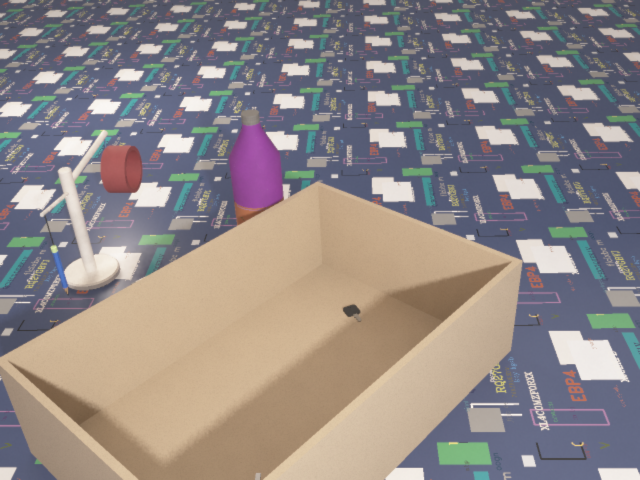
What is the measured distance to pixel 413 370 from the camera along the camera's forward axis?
862mm

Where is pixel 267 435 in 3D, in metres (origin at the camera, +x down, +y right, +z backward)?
(0.271, -0.073, -0.975)

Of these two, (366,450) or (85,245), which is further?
(85,245)

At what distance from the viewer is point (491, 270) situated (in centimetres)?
104.5

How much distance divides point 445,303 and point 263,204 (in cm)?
34.8

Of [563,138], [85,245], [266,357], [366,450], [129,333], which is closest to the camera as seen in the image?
[366,450]

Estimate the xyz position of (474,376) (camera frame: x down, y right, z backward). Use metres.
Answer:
(0.199, 0.225, -1.023)

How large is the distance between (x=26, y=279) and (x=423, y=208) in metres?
0.80

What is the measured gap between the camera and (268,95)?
2.08 m

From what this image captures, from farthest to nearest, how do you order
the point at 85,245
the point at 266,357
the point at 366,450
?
the point at 85,245, the point at 266,357, the point at 366,450

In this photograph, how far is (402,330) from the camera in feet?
3.77

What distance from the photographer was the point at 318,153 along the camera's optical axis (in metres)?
1.73

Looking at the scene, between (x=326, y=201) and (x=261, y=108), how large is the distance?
840mm

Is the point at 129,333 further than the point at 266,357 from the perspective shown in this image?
No

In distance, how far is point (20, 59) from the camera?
2.49 meters

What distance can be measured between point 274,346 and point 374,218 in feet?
0.88

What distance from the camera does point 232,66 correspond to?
2.32m

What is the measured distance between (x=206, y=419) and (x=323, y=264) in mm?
415

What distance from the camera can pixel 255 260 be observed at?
3.857 feet

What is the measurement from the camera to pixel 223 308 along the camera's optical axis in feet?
3.79

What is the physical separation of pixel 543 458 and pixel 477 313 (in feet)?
0.68

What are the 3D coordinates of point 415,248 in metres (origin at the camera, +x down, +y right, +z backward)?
(0.014, 0.154, -1.135)
